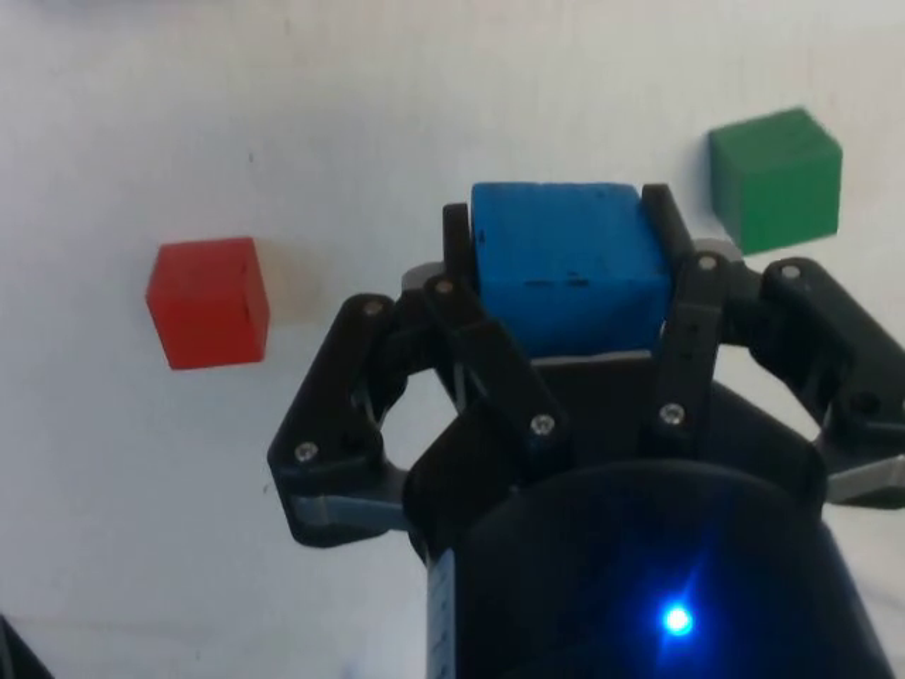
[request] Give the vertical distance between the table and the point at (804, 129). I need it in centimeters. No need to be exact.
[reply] 2
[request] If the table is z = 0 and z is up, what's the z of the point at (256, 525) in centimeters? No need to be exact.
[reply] 0
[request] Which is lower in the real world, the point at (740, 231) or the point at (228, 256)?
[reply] point at (228, 256)
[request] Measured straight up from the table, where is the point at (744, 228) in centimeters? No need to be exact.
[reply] 4
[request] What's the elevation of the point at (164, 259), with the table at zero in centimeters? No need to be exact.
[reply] 2
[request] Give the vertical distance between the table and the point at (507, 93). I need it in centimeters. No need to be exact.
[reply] 0
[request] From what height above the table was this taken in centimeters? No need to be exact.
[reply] 41
